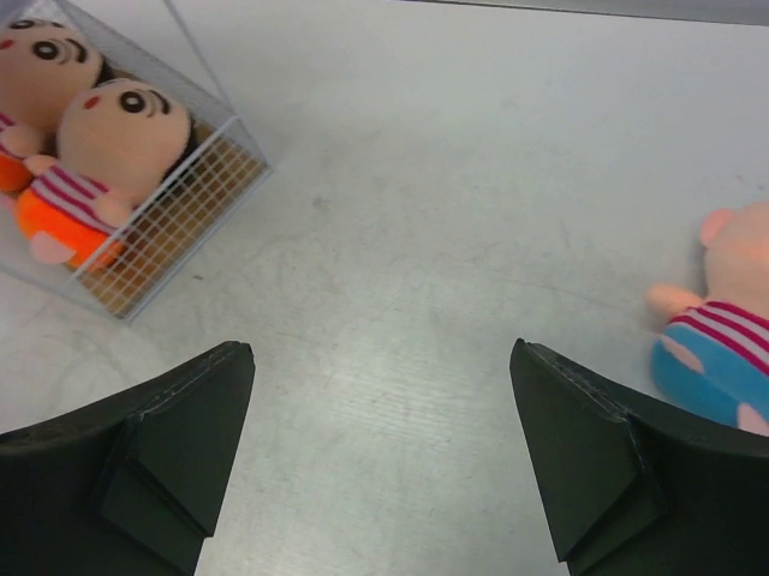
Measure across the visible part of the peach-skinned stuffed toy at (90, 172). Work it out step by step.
Physical size ~ 15.9 cm
Edge pixels: (29, 239), (163, 93)
Apparent size = sqrt((163 - 29)**2 + (239 - 93)**2) = 198 px
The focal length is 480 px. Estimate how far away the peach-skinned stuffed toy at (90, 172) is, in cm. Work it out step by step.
Depth = focal length * physical size / apparent size = 480 * 15.9 / 198 = 38.5 cm
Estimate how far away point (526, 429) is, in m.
0.134
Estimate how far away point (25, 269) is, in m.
0.462
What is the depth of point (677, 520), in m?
0.066
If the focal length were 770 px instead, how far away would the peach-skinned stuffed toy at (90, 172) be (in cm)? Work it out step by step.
Depth = focal length * physical size / apparent size = 770 * 15.9 / 198 = 61.8 cm
